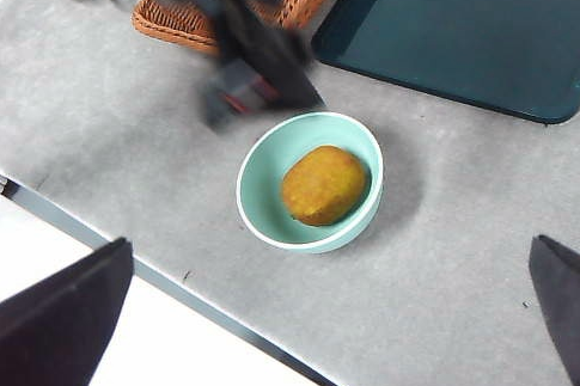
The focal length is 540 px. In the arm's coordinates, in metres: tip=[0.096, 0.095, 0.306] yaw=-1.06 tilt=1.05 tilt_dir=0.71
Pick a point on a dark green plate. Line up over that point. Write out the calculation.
Dark green plate: pixel (506, 41)
Where the gripper would land: below the image
Offset right in the image ≈ 0.078 m
Offset up in the image ≈ 0.313 m
Image right, in the arm's axes = (cos(yaw), sin(yaw)) = (cos(-1.06), sin(-1.06)) = (0.489, -0.872)
Image up, in the arm's axes = (-sin(yaw), cos(yaw)) = (0.872, 0.489)
Move = offset right × image right + offset up × image up = 0.078 × (0.489, -0.872) + 0.313 × (0.872, 0.489) = (0.311, 0.085) m
Target = tip + move = (0.096, 0.095) + (0.311, 0.085) = (0.407, 0.180) m
Distance to move = √(0.311² + 0.085²) = 0.322 m
Lined up to begin with (within 0.02 m)? 0.322 ≥ 0.02, so no
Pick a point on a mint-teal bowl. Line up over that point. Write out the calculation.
Mint-teal bowl: pixel (301, 134)
Where the gripper would land: below the image
Offset right in the image ≈ -0.107 m
Offset up in the image ≈ 0.222 m
Image right, in the arm's axes = (cos(yaw), sin(yaw)) = (cos(-1.06), sin(-1.06)) = (0.489, -0.872)
Image up, in the arm's axes = (-sin(yaw), cos(yaw)) = (0.872, 0.489)
Move = offset right × image right + offset up × image up = -0.107 × (0.489, -0.872) + 0.222 × (0.872, 0.489) = (0.141, 0.202) m
Target = tip + move = (0.096, 0.095) + (0.141, 0.202) = (0.237, 0.297) m
Distance to move = √(0.141² + 0.202²) = 0.246 m
Lined up to begin with (within 0.02 m)? 0.246 ≥ 0.02, so no
